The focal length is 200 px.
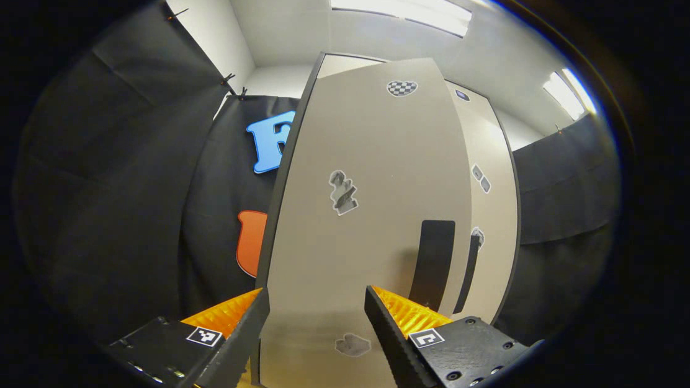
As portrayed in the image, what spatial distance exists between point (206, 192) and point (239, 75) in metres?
1.522

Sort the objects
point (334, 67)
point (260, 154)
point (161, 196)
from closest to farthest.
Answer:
point (334, 67) → point (161, 196) → point (260, 154)

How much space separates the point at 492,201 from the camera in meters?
0.293

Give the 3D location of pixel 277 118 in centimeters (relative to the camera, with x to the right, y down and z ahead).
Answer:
(-33.5, -44.6, 91.3)

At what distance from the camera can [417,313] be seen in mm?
96

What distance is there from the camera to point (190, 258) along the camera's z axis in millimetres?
597

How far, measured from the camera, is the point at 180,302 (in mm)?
516

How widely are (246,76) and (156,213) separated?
72.25 inches

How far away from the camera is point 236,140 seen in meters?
0.837

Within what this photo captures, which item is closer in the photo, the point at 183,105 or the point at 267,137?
the point at 183,105

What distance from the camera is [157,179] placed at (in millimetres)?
467

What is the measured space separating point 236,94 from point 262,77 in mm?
970

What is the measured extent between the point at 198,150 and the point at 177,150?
148mm

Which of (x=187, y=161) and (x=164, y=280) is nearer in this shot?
(x=164, y=280)

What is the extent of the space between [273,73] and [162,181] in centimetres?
175.1

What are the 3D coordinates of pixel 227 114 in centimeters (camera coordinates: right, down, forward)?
(-61.3, -49.9, 84.7)

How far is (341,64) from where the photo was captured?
0.410 meters

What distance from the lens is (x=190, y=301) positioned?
539mm

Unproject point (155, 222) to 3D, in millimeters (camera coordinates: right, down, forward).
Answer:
(-672, 106, 457)

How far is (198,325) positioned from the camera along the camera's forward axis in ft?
0.195

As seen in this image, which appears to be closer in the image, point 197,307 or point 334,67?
point 334,67

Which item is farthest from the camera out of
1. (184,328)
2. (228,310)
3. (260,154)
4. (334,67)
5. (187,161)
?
(260,154)

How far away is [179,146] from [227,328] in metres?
0.843
